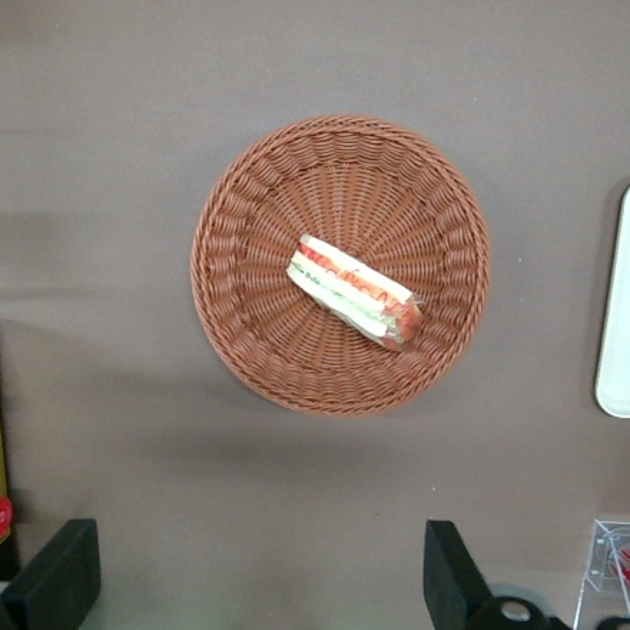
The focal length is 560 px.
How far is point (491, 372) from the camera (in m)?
0.617
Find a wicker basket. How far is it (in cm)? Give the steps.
Position in the image: (239, 215)
Edge pixels: (340, 116), (340, 414)
Span in the image = 414 - 116 = 298 px
Physical span ~ 28.8 cm
Depth = focal length * physical span / span in the image = 560 * 28.8 / 298 = 54.1 cm
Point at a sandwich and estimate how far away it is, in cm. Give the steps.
Position in the image: (354, 291)
Edge pixels: (291, 257), (416, 329)
Span in the image = sqrt((416 - 291)**2 + (329 - 257)**2) = 144 px
Physical span ~ 14.3 cm
Depth = focal length * physical span / span in the image = 560 * 14.3 / 144 = 55.6 cm
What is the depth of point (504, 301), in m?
0.601
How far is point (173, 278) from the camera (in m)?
0.597
